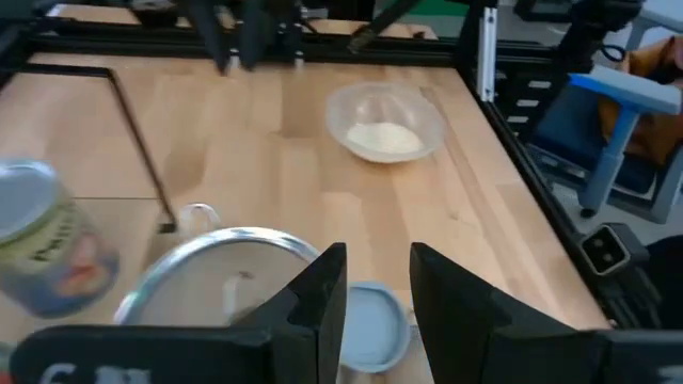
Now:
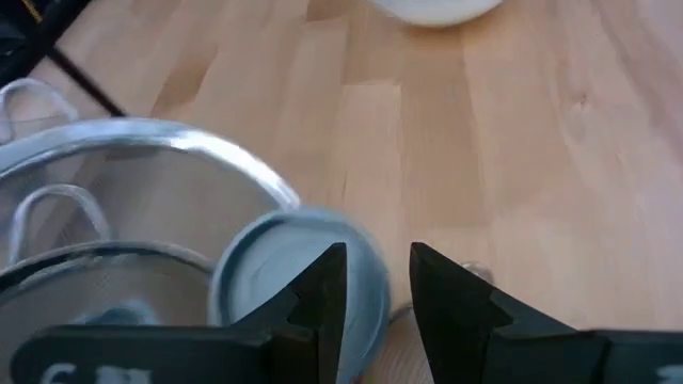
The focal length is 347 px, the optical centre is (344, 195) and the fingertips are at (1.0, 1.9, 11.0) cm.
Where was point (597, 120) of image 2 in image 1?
[462, 229]
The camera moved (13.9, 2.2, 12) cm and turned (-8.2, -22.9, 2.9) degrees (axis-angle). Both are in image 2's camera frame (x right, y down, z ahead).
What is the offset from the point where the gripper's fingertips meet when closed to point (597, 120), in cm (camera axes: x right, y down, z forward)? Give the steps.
Match in image 1: (462, 229)
Lens distortion: small
Without the rotation = (462, 229) rotated by (8.2, 22.9, -2.9) degrees = (653, 169)
Disparity in x = 653 - 597 = 56 px
Pixels from centre = 653 - 344 = 309 px
Depth = (focal length · move right - pixels from centre · move ahead) / disparity = (347 · 13.9 - 309 · 12) / 56 = (4823.3 - 3708) / 56 = 1115.3 / 56 = 19.9 cm
Right of the camera ≈ 14.7 cm
Down from the camera ≈ -4.4 cm
From the fingertips = (right, down, depth) - fingertips = (14.7, -4.4, 19.9) - (1.0, 1.9, 11.0) = (13.7, -6.3, 8.9) cm
Between the fingers? no
